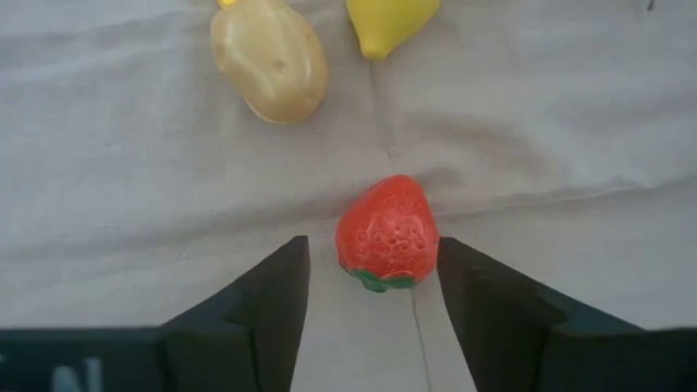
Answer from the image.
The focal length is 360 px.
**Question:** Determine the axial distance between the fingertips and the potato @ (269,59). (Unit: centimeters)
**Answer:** 5.9 centimeters

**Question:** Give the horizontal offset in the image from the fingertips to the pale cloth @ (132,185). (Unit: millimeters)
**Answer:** 120 millimeters to the left

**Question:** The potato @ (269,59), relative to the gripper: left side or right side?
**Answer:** left

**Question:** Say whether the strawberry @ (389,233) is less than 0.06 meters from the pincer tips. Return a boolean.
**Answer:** true

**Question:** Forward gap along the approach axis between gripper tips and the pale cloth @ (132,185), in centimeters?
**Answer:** 7.4 centimeters

